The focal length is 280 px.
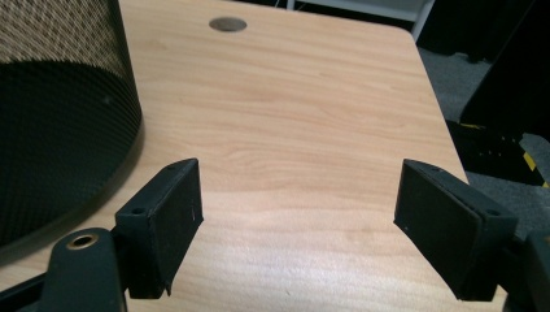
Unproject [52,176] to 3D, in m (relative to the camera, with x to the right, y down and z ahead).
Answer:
(-0.107, 0.009, 0.135)

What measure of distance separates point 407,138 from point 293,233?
138 mm

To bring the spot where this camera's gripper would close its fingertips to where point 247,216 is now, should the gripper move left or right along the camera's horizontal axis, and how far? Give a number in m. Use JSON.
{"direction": "left", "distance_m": 0.026}

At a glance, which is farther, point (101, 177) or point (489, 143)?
point (489, 143)

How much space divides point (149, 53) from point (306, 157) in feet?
0.680

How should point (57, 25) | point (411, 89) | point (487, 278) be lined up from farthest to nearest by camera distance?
point (411, 89)
point (57, 25)
point (487, 278)

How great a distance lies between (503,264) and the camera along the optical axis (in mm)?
62

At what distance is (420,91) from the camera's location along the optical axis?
29.3 cm

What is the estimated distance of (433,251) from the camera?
0.078 m

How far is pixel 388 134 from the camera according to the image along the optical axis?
24.0 centimetres

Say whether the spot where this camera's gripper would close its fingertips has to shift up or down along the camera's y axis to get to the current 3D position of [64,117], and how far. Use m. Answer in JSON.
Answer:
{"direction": "up", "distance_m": 0.027}

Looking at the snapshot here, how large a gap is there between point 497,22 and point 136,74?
2147 mm

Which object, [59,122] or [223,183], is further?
[223,183]

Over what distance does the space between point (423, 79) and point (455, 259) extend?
292 millimetres

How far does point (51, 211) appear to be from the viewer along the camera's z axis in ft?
0.461

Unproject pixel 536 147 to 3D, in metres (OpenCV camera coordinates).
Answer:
(1.207, -0.043, 1.284)

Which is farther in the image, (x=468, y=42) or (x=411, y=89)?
(x=468, y=42)

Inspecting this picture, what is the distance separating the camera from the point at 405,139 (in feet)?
0.780

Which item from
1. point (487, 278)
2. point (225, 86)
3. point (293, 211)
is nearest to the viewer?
point (487, 278)

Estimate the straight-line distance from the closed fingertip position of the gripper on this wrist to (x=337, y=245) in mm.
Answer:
76

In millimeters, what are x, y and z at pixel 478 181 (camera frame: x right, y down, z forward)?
(810, 97, 1108)

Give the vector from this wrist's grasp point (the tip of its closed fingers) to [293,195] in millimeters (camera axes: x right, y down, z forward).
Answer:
(4, 18, 75)

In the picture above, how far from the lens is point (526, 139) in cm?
131.5

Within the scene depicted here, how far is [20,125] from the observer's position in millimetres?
116

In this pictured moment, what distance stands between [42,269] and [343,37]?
37.7cm

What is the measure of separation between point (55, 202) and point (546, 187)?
1.546m

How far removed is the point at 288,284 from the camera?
149mm
